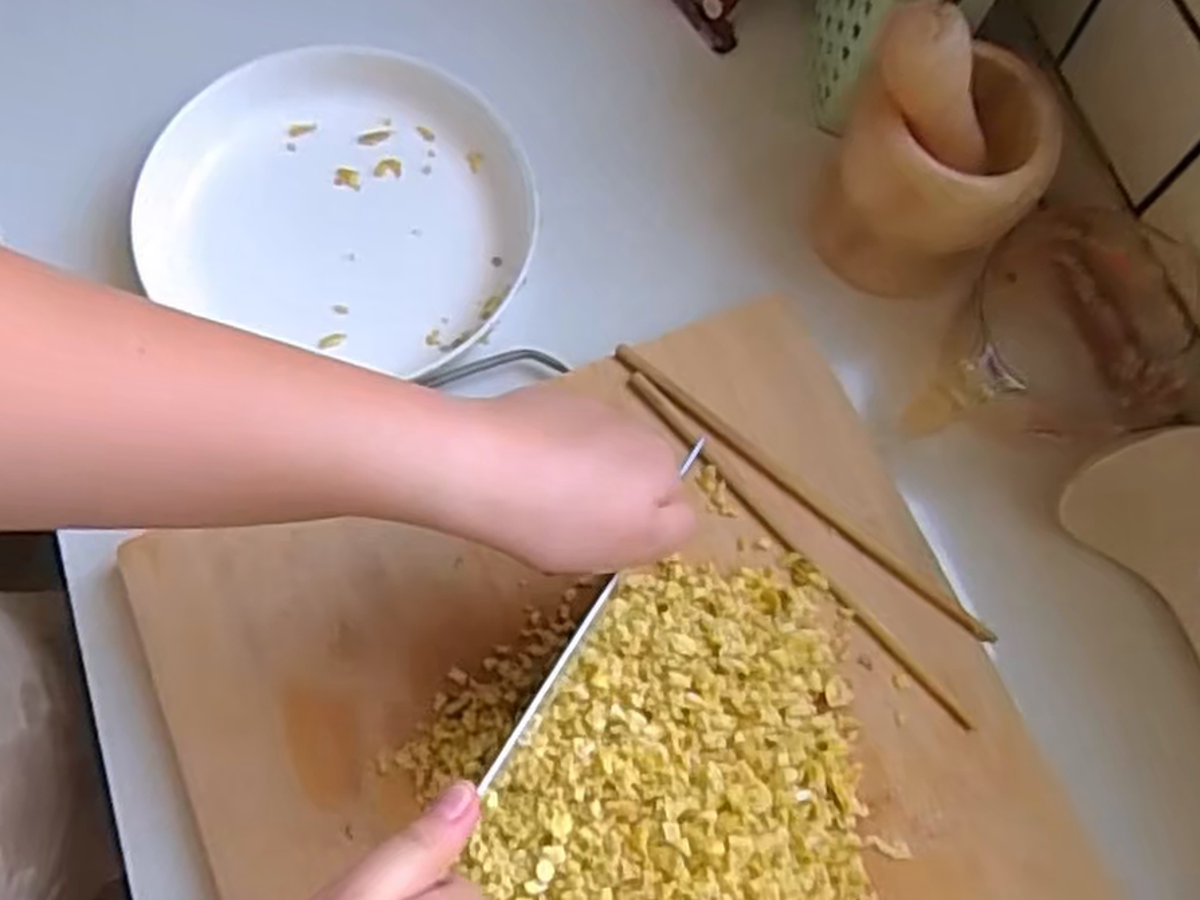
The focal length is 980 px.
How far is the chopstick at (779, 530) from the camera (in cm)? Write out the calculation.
Opposite edges: (631, 374), (973, 730)
Actual size ≈ 24.2 cm
Size in the image = sqrt((973 - 631)^2 + (730 - 374)^2) = 494 px
Distance = focal length * actual size / size in the image = 980 * 24.2 / 494 = 48.0 cm
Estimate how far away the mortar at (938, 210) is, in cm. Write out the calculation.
Opposite edges: (973, 41), (973, 266)
Actual size ≈ 11.9 cm
Size in the image = 266 - 41 = 225 px
Distance = focal length * actual size / size in the image = 980 * 11.9 / 225 = 51.8 cm
